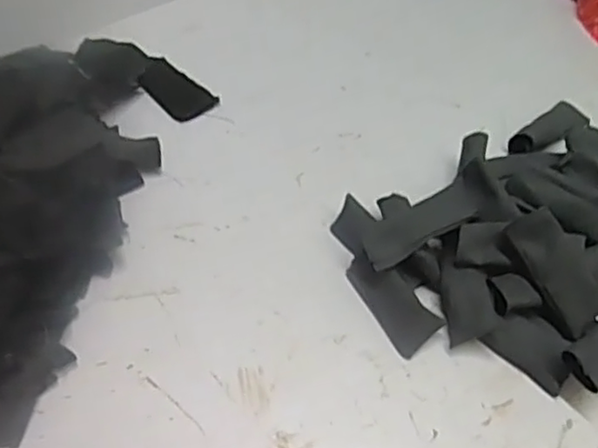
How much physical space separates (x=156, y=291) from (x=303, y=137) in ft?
0.811

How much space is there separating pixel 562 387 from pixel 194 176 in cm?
41.0

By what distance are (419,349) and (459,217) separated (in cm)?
12.4

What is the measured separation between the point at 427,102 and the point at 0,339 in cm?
51.6

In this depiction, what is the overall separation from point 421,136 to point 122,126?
32.3cm

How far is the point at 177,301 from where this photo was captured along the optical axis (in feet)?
1.919

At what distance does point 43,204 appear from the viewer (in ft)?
1.963

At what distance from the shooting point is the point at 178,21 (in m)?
0.889

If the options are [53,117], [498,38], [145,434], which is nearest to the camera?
[145,434]

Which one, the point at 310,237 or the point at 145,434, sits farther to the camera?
the point at 310,237

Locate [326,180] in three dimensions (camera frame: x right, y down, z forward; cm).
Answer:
(3.0, -4.0, 68.3)

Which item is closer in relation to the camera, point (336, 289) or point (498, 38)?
point (336, 289)

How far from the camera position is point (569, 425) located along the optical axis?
48.0 cm

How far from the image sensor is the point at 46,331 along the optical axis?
21.43 inches

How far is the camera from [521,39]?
849mm

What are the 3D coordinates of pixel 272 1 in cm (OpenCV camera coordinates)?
(-3.0, -28.0, 91.1)

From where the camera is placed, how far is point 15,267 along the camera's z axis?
0.558 metres

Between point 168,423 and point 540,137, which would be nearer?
point 168,423

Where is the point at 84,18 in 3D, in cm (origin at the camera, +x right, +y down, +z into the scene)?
(-26.8, -25.1, 90.5)

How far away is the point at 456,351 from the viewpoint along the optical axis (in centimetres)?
53.2

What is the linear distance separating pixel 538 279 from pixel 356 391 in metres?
0.172

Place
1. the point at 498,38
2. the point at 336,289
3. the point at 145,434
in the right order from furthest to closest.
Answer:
1. the point at 498,38
2. the point at 336,289
3. the point at 145,434

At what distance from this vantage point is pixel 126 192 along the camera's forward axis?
2.223 feet
